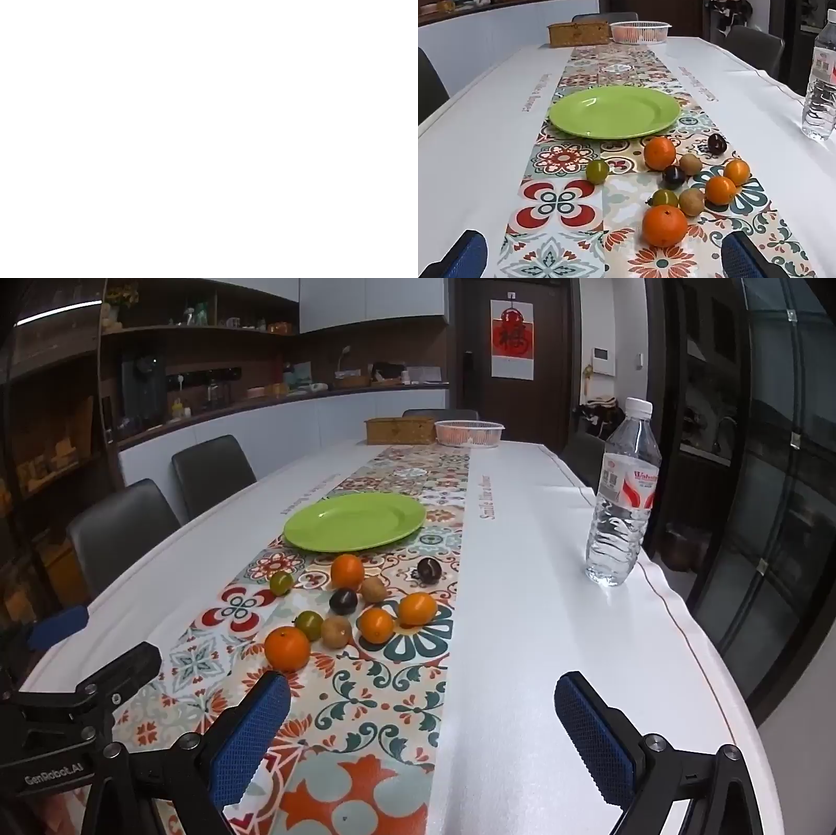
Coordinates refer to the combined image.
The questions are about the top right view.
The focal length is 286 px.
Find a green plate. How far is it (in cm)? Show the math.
Pixel: (614, 111)
Edges: (548, 116), (681, 108)
Apparent span = sqrt((681 - 548)^2 + (116 - 108)^2) = 133 px
Actual span: about 22.1 cm
Depth = focal length * actual span / apparent span = 286 * 22.1 / 133 = 47.5 cm
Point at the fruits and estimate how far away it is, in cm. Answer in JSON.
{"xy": [681, 180], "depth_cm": 30.7}
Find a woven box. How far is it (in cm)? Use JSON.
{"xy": [578, 33], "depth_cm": 112.4}
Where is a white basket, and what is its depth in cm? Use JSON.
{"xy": [640, 31], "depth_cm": 109.9}
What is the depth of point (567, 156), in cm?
39.3
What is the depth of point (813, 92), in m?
0.370
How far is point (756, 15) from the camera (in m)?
1.851
